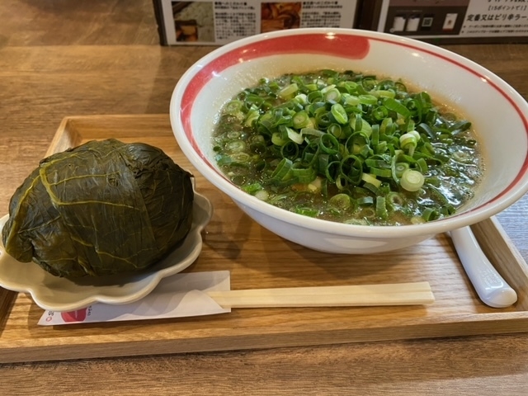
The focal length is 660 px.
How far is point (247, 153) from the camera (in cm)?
42.5
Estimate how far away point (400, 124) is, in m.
0.432
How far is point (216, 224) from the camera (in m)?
0.432
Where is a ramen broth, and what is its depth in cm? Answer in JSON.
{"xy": [349, 149], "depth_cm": 39.9}
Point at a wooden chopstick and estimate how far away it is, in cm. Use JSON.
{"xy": [327, 295], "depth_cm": 38.0}
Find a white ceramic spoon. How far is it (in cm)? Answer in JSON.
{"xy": [482, 271], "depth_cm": 39.2}
